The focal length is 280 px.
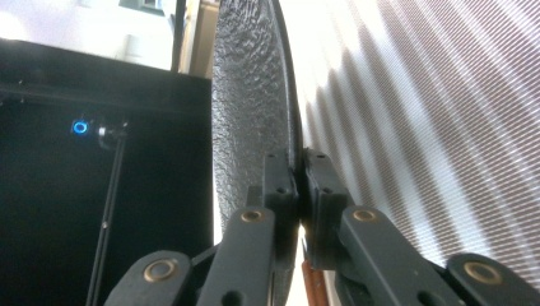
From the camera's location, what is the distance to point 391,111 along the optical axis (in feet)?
0.548

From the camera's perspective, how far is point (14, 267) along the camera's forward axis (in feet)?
3.542

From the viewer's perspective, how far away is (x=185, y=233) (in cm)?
119.6

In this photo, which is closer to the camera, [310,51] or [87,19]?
[310,51]

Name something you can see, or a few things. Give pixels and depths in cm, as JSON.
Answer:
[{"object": "mat", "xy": [413, 128], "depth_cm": 15.2}]

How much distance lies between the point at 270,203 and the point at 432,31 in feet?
0.423

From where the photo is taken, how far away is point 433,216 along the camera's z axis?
139 millimetres

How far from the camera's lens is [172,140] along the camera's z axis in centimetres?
124.8

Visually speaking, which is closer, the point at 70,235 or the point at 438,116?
the point at 438,116

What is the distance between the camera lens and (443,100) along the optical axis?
0.135 m

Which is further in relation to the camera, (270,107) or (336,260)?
(270,107)

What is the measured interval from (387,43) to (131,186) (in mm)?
1222

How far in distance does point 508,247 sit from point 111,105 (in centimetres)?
143.4

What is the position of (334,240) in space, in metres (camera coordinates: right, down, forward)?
(0.019, 0.025, 0.081)

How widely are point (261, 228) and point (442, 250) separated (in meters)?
0.115

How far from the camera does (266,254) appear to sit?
57 mm

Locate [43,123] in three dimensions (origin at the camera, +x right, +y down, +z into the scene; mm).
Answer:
(-967, -128, 1177)

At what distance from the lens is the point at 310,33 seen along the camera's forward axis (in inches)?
10.68
